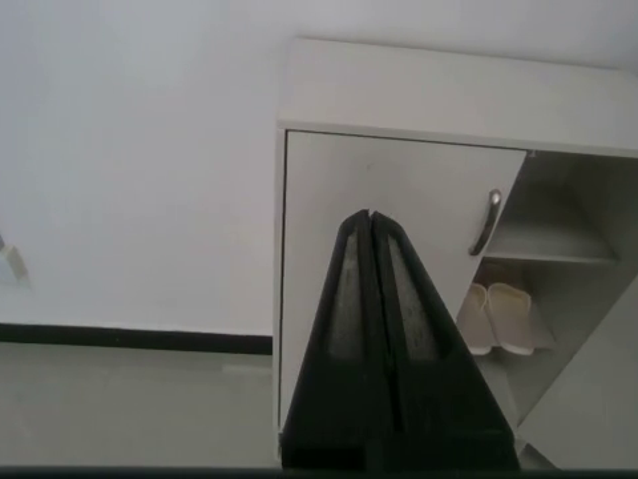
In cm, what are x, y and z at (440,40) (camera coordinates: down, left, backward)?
(-26.3, -16.0, -56.9)

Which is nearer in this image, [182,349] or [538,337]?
[538,337]

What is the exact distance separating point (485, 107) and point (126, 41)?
18.05 inches

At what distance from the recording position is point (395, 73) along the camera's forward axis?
48.1 centimetres

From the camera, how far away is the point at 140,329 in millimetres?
927

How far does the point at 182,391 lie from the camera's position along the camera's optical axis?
904 mm

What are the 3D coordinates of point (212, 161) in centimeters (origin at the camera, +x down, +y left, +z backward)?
(-12.0, 16.5, -67.7)

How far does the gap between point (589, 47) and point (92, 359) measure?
1.06 metres

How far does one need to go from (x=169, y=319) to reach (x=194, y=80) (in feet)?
1.68

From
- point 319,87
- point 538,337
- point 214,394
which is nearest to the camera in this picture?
point 319,87

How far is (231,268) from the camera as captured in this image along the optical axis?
81.6cm

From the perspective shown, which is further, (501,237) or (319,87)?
(501,237)

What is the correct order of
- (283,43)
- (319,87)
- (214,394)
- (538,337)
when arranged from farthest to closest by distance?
1. (214,394)
2. (538,337)
3. (283,43)
4. (319,87)

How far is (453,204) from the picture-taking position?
16.47 inches

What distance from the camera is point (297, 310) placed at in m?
0.51

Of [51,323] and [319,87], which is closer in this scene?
[319,87]

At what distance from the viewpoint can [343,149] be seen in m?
0.38

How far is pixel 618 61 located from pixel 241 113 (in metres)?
0.53

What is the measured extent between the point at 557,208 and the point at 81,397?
0.95 m

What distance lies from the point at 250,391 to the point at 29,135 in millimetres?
611

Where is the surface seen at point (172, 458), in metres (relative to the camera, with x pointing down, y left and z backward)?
(0.407, 0.273, -0.807)

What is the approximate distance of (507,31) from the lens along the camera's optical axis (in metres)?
0.56

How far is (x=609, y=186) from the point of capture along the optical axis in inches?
23.13
